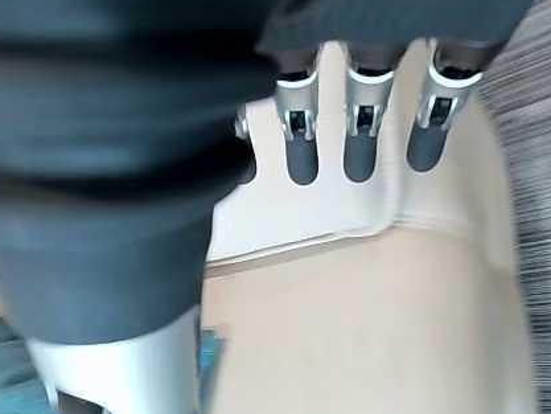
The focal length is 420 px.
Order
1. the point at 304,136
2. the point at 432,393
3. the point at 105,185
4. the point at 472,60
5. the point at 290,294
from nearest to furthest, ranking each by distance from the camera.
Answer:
1. the point at 105,185
2. the point at 472,60
3. the point at 304,136
4. the point at 432,393
5. the point at 290,294

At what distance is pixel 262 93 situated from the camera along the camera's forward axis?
64 millimetres

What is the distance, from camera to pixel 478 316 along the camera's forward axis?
31.7 centimetres

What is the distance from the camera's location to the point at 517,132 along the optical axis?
2.176ft

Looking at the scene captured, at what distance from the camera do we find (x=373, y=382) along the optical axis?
11.30 inches

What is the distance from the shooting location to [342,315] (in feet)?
1.035

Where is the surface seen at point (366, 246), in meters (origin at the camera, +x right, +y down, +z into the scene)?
(0.071, 0.031, 0.320)

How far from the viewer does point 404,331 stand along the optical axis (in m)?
0.293

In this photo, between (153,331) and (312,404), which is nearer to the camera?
(153,331)

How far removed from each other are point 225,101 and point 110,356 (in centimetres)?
4.1

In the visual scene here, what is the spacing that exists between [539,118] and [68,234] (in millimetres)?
747

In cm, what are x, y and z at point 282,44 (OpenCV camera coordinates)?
(0.1, -2.5, 6.8)

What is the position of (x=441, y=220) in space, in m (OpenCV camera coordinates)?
(0.130, 0.011, 0.325)

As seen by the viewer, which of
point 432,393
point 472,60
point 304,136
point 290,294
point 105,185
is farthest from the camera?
point 290,294

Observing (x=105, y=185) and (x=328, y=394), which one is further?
(x=328, y=394)

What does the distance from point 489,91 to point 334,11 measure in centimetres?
74.5

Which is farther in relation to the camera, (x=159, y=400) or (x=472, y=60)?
(x=472, y=60)

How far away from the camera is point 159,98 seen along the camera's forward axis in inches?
1.90

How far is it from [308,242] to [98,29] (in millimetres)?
272

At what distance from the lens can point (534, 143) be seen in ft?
2.111

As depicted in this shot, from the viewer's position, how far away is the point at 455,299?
30.7cm

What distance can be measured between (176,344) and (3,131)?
39 millimetres
